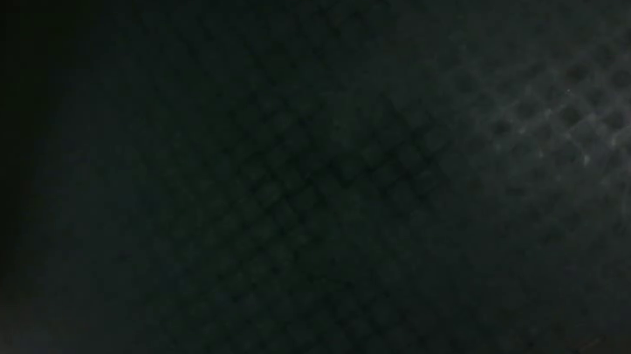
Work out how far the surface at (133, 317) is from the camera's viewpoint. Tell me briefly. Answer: I'd estimate 0.331 m.
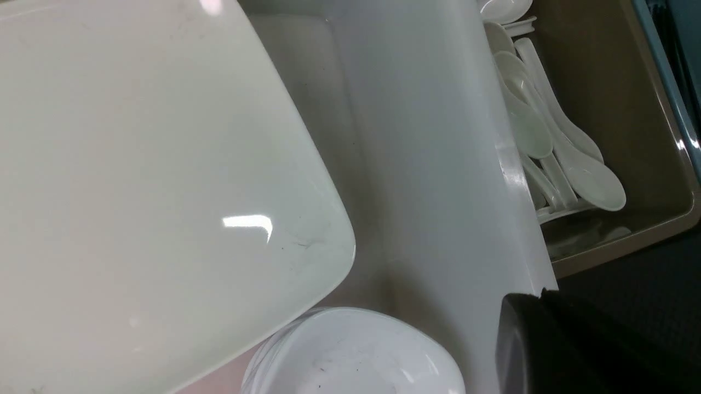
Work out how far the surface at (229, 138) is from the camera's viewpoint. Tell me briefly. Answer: I'd estimate 0.333 m.
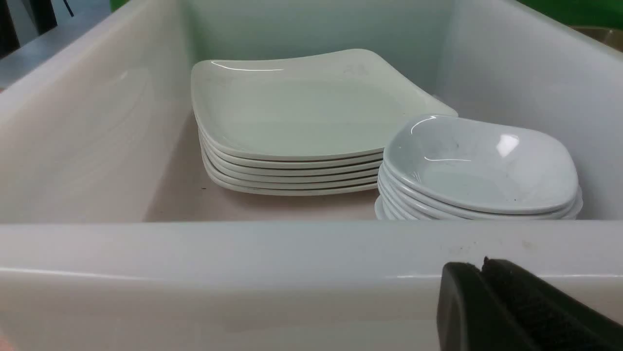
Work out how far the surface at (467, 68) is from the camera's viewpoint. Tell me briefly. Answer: I'd estimate 0.511 m.
